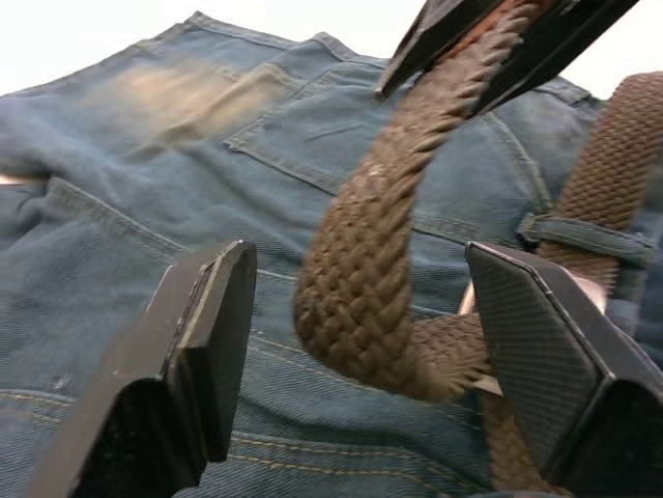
Range to the raised strap at (x=383, y=239)?
A) 7.0 cm B) 4.5 cm
Answer:
A
Between the spot at (x=227, y=30) and the spot at (x=547, y=75), which is further from where the shot was taken?
A) the spot at (x=227, y=30) B) the spot at (x=547, y=75)
Answer:
A
Which is closer: the spot at (x=315, y=66), the spot at (x=576, y=212)?
A) the spot at (x=576, y=212) B) the spot at (x=315, y=66)
Answer:
A
Let me know the depth of the spot at (x=140, y=98).
A) 8.2 cm B) 16.8 cm C) 4.0 cm D) 34.5 cm
Answer:
D
Could you estimate how far the spot at (x=415, y=457) is from the camera?
A) 14.1 cm B) 8.4 cm C) 23.5 cm D) 39.4 cm
Answer:
A
distance camera the spot at (x=304, y=480)
A) 28.2 cm B) 14.2 cm
Answer:
B
Determine the distance from the raised strap at (x=383, y=239) to the spot at (x=140, y=98).
A) 34.6 cm B) 67.4 cm C) 255.8 cm D) 131.3 cm
Answer:
A
